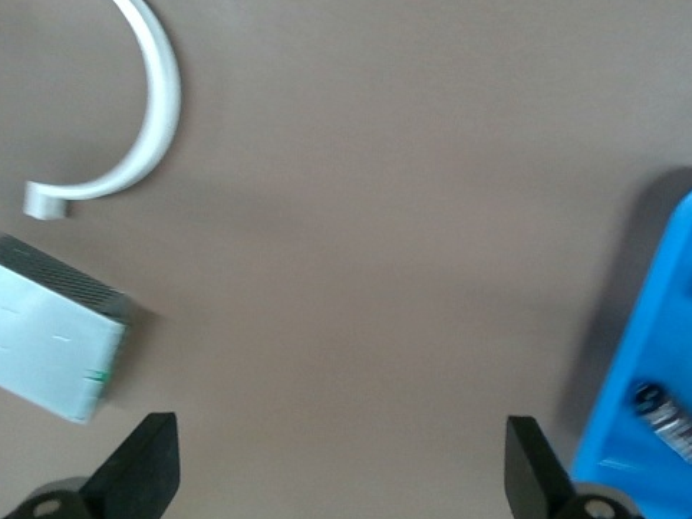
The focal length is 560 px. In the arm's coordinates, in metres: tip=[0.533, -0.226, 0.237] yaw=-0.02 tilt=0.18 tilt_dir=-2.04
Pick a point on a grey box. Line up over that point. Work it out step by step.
Grey box: pixel (29, 347)
Spot straight below the gripper: (388, 236)
Offset right in the image: about -0.266 m
Offset up in the image: about -0.076 m
Image right, in the arm's axes = (cos(yaw), sin(yaw)) = (cos(-0.02), sin(-0.02)) = (1.000, -0.020)
Image up, in the arm's axes = (-sin(yaw), cos(yaw)) = (0.020, 1.000)
Move = offset right * image right + offset up * image up = -0.266 * (1.000, -0.020) + (-0.076) * (0.020, 1.000) = (-0.268, -0.071) m
Target = tip + move = (0.533, -0.226) + (-0.268, -0.071) = (0.265, -0.297) m
Distance to move = sqrt((-0.268)^2 + (-0.071)^2) = 0.277 m
Lined up already (within 0.02 m)? 0.277 >= 0.02, so no
